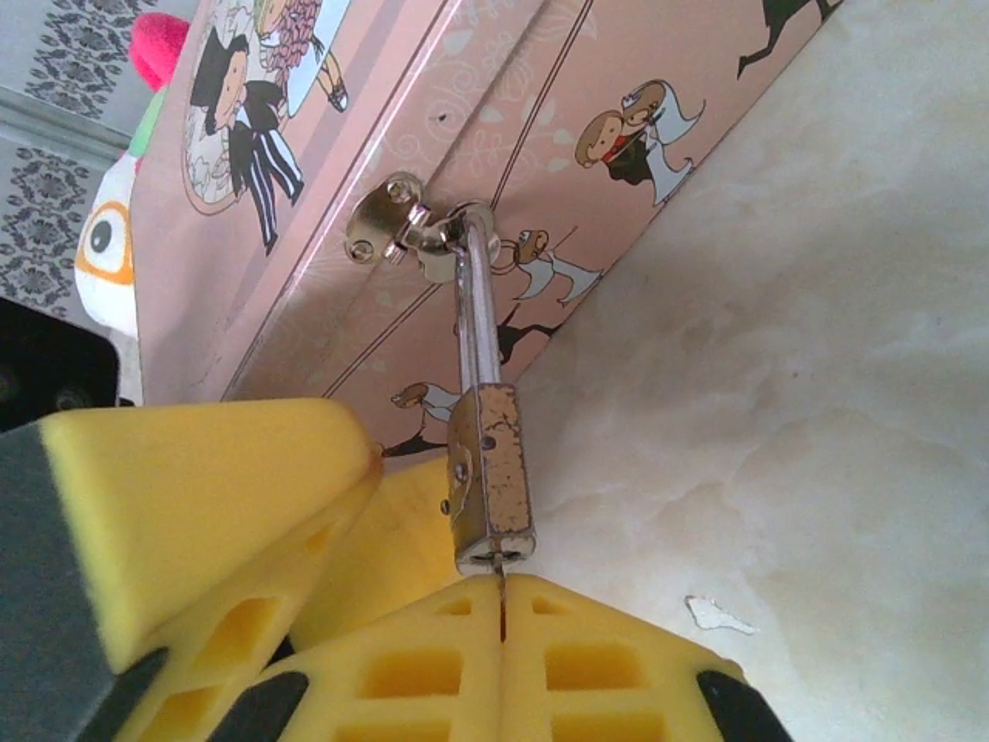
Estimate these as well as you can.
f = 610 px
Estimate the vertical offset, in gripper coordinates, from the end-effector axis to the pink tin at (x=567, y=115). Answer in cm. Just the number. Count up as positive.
7
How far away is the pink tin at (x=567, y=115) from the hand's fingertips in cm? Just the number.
10
